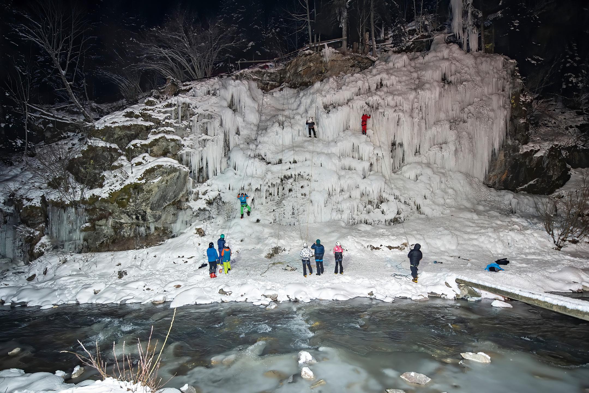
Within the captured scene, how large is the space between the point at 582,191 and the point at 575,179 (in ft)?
21.5

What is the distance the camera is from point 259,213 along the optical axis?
16.1 m

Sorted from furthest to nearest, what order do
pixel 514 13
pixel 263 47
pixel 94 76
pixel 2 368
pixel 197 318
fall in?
1. pixel 263 47
2. pixel 94 76
3. pixel 514 13
4. pixel 197 318
5. pixel 2 368

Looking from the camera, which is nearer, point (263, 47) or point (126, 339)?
point (126, 339)

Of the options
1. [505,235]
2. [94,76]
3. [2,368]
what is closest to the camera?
[2,368]

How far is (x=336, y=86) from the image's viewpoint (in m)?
18.2

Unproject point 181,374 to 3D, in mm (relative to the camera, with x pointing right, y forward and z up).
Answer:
(-2299, 5859, -3605)

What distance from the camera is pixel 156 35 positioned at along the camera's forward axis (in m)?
23.8

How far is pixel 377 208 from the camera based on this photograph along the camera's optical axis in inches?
620

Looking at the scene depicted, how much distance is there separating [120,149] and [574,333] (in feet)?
63.1

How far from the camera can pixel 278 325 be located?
791cm

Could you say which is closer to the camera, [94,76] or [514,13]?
[514,13]

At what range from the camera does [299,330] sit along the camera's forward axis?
7.54 metres

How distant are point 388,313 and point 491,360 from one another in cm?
281

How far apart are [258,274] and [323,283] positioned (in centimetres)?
275

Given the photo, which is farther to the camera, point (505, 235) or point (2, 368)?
point (505, 235)

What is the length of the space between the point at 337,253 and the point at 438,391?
630 centimetres

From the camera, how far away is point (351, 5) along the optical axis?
2477cm

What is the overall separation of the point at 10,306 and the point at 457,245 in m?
18.3

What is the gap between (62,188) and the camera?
14227mm

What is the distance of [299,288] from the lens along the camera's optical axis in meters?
10.0

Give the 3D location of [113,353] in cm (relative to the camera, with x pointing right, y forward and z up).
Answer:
(-433, 689, -375)

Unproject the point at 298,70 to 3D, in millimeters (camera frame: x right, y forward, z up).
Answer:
(291, 21219, 9248)
